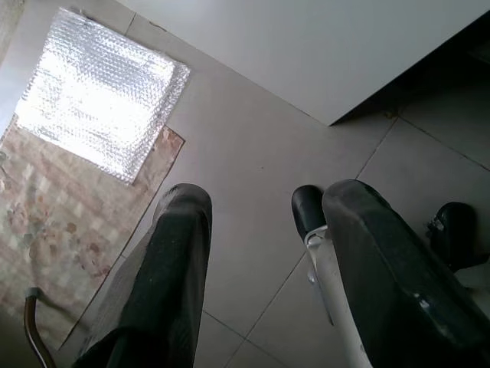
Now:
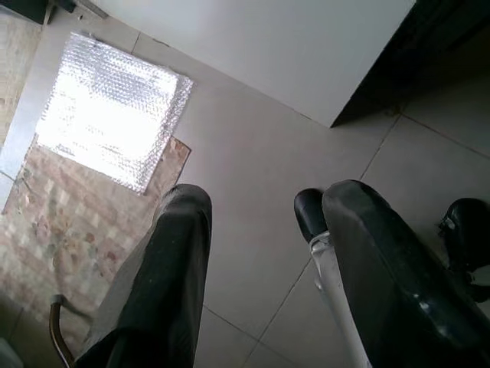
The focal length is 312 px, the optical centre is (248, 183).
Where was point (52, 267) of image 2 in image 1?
[28, 258]
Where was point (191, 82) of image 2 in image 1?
[188, 70]
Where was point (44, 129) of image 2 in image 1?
[25, 110]
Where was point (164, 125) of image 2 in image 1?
[157, 113]
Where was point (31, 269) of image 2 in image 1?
[4, 259]
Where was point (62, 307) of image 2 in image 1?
[38, 300]
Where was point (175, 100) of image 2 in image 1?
[171, 88]
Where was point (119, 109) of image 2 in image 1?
[109, 93]
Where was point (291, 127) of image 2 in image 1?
[289, 123]
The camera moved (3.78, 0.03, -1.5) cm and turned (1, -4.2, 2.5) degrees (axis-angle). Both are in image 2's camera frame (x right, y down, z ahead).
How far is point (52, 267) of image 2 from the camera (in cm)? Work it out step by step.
Same point in image 1: (28, 258)
Lens distortion: small
Without the rotation = (28, 258) rotated by (-1, 4.2, -2.5) degrees = (63, 269)
Shift in x = 63 - 52 = 11 px
Pixels from centre = 63 - 248 = -185 px
Depth = (focal length * move right - pixels from centre * move ahead) / shift = (312 * 3.78 - (-185) * (-1.5)) / 11 = (1179.36 - 277.5) / 11 = 901.86 / 11 = 82.0 cm
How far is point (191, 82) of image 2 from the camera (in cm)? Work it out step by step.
Same point in image 1: (188, 70)
Lens distortion: small
Without the rotation = (188, 70) rotated by (-1, 4.2, -2.5) degrees = (207, 80)
Shift in x = 207 - 191 = 16 px
Pixels from centre = 207 - 248 = -41 px
Depth = (focal length * move right - pixels from centre * move ahead) / shift = (312 * 3.78 - (-41) * (-1.5)) / 16 = (1179.36 - 61.5) / 16 = 1117.86 / 16 = 69.9 cm
